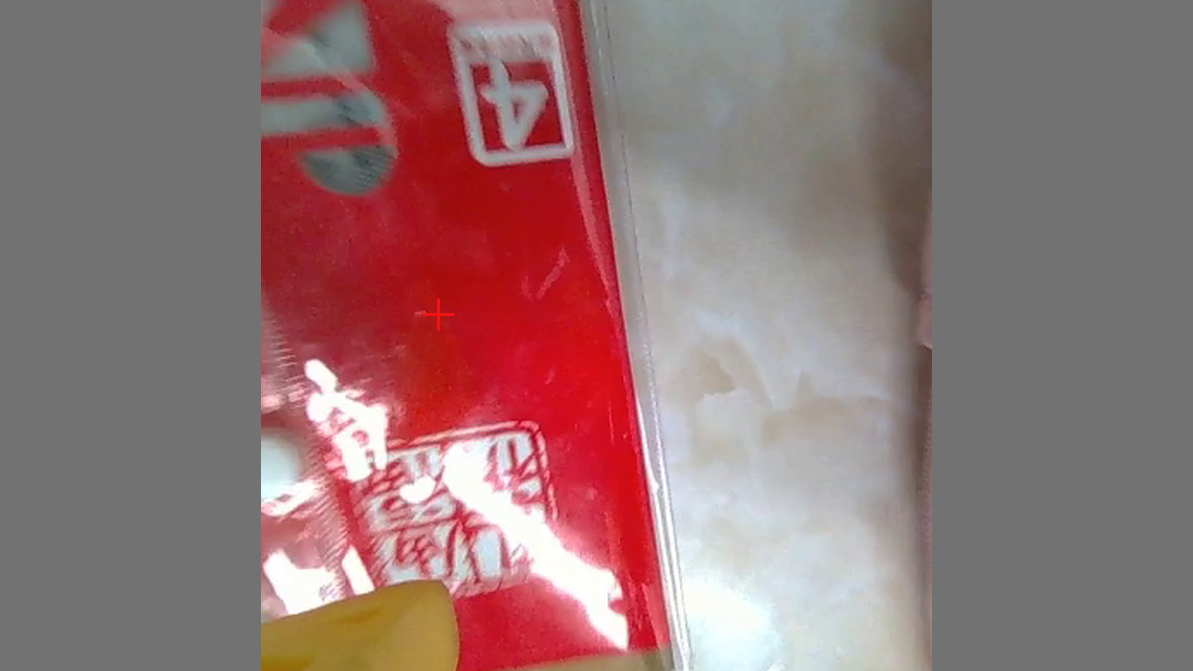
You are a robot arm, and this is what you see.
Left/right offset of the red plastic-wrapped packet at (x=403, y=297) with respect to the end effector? Left by 55 mm.
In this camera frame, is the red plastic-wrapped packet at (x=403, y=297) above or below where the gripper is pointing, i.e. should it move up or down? Up.
